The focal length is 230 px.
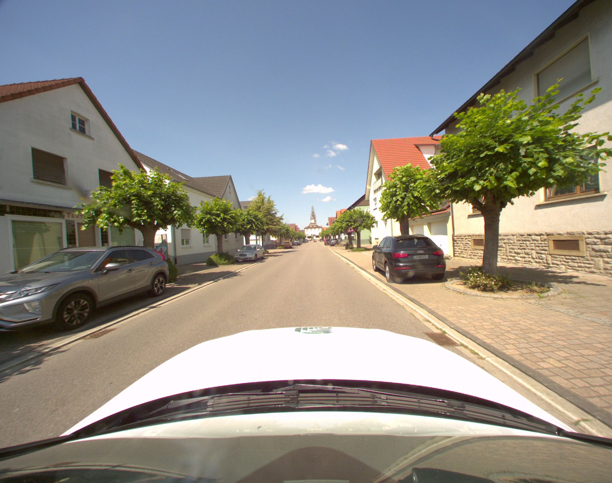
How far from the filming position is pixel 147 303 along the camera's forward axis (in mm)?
6490

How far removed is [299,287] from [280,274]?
3246 millimetres

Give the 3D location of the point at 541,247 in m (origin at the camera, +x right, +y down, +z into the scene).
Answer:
(7.99, 0.26, 7.90)

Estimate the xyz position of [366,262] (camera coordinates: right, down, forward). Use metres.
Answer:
(3.46, 1.35, 14.07)

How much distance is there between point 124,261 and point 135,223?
3475 mm

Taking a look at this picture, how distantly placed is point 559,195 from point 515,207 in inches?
56.5

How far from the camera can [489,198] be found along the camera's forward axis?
581cm

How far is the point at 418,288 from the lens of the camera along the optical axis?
668 centimetres

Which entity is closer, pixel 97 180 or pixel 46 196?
pixel 46 196

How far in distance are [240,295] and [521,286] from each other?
7.62 m

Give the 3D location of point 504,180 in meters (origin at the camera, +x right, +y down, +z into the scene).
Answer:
(3.97, -1.21, 4.69)

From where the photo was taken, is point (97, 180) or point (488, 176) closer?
point (488, 176)

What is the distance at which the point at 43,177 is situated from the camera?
29.0 ft

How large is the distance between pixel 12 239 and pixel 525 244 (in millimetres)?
18121

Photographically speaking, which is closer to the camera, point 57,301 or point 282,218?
point 57,301

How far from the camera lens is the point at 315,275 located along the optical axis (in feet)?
32.7

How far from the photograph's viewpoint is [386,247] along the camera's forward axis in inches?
332

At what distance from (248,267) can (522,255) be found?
13.6 meters

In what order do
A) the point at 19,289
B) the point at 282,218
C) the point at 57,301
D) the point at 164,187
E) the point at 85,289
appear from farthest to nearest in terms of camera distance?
1. the point at 282,218
2. the point at 164,187
3. the point at 85,289
4. the point at 57,301
5. the point at 19,289

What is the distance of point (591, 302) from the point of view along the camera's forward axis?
4.45m

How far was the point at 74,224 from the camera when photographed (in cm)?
976

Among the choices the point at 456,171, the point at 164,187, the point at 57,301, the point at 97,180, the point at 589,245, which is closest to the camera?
the point at 57,301

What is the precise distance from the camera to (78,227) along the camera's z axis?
10010mm
